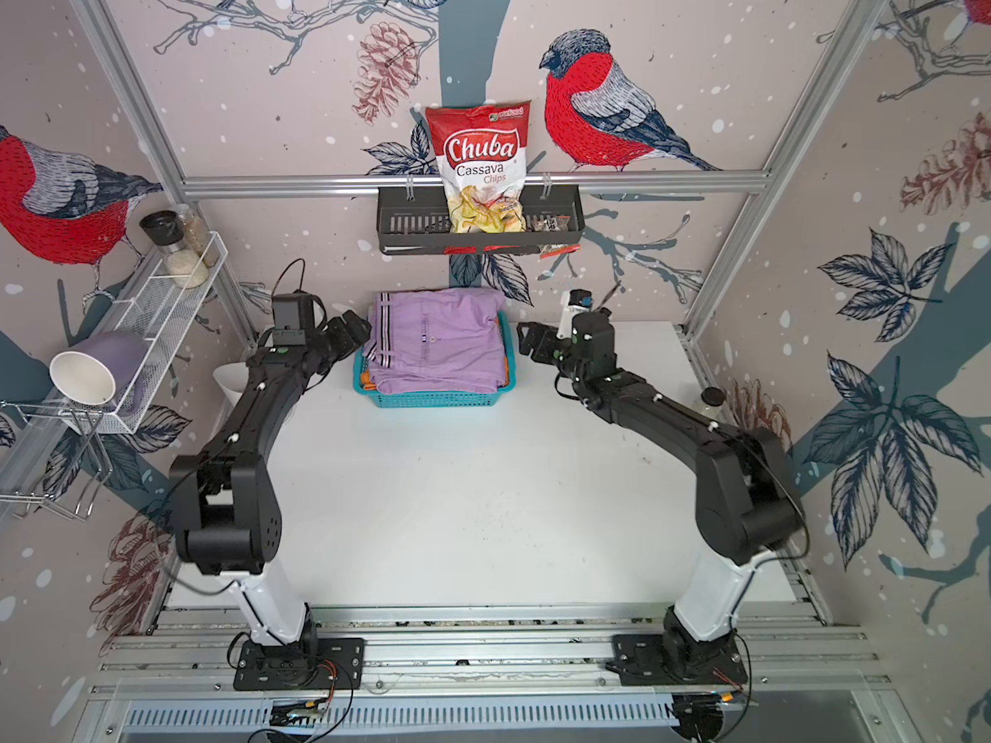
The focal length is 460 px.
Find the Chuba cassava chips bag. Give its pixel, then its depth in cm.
(480, 146), 81.5 cm
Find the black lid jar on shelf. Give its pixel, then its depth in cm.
(167, 227), 79.2 cm
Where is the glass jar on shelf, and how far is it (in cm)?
(194, 229), 86.5 cm
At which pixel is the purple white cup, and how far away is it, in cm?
(99, 370), 61.7 cm
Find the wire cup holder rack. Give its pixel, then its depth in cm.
(31, 457), 59.2 cm
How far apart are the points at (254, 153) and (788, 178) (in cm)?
106.2
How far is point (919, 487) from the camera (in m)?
0.68
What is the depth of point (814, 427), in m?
0.86
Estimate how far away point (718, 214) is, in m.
1.04
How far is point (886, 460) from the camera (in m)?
0.73
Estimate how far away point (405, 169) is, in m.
0.97
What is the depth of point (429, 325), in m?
1.06
